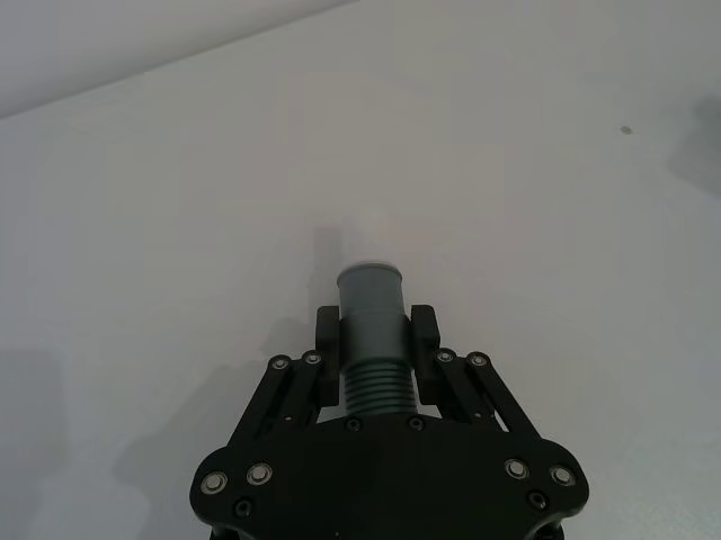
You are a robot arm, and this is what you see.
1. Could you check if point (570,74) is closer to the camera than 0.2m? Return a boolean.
False
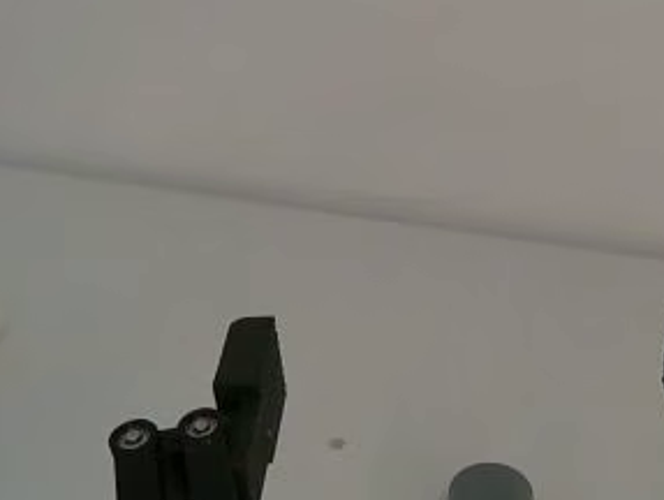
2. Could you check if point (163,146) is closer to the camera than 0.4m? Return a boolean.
False
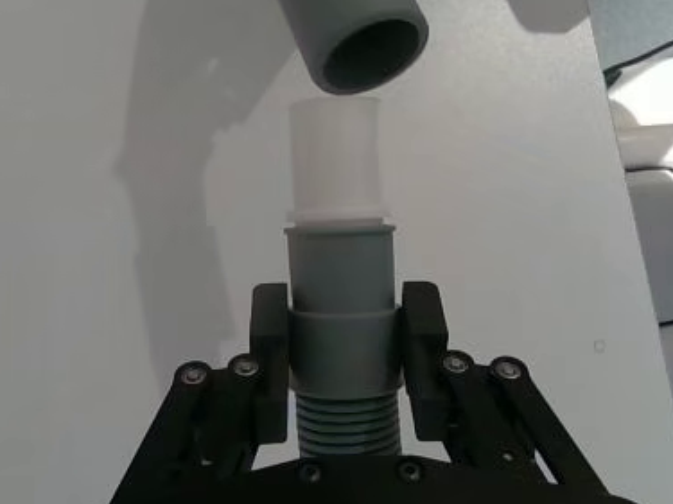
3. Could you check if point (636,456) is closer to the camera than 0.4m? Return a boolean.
True
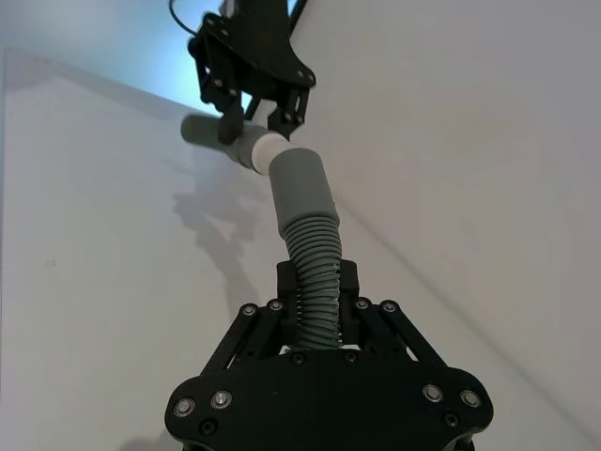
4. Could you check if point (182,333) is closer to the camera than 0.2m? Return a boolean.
False
